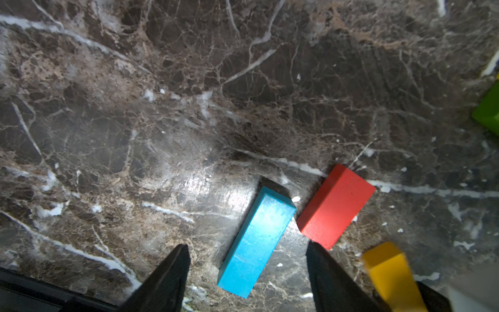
How long is it, the light blue block seen at (273, 210)? -> That's around 0.092 meters.
Depth estimate for the long yellow block seen at (385, 261), please. -> Around 0.149 meters.
need width of the light blue block seen at (273, 210) -> 0.031 meters
Say the depth of the red block seen at (343, 194). -> Estimated at 0.134 meters.
